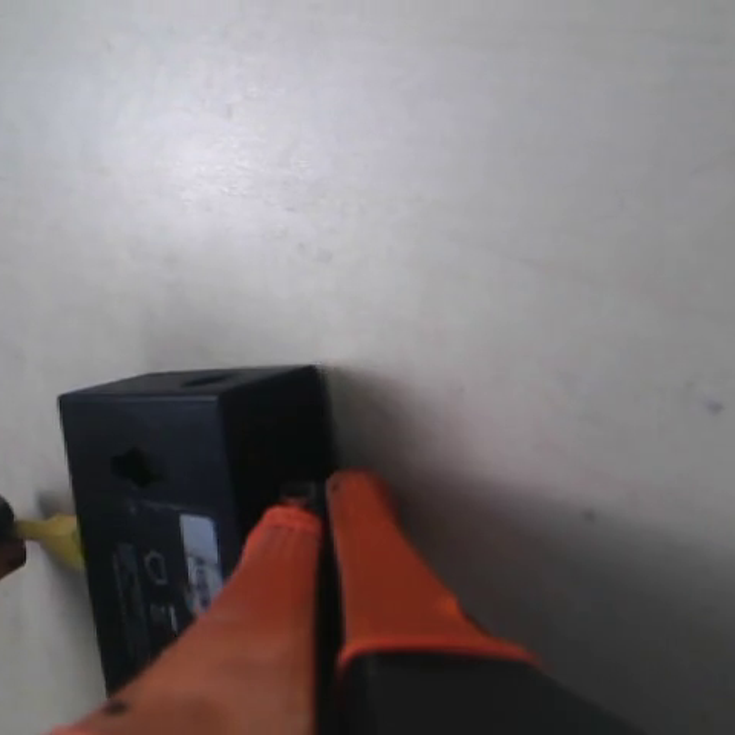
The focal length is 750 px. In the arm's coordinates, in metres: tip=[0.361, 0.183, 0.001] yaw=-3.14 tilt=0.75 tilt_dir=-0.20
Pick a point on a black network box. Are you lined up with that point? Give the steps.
Black network box: pixel (179, 458)
Going straight down, the gripper lands at: (372, 524)
Offset right in the image ~ -0.014 m
Offset up in the image ~ 0.016 m
Image right, in the arm's axes = (cos(yaw), sin(yaw)) = (cos(-3.14), sin(-3.14)) = (-1.000, -0.002)
Image up, in the arm's axes = (-sin(yaw), cos(yaw)) = (0.002, -1.000)
Move = offset right * image right + offset up * image up = -0.014 * (-1.000, -0.002) + 0.016 * (0.002, -1.000) = (0.014, -0.016) m
New position = tip + move = (0.361, 0.183) + (0.014, -0.016) = (0.375, 0.167) m
Length of the move = sqrt(0.014**2 + (-0.016)**2) = 0.021 m
Lined up (within 0.02 m)? 0.021 >= 0.02, so no
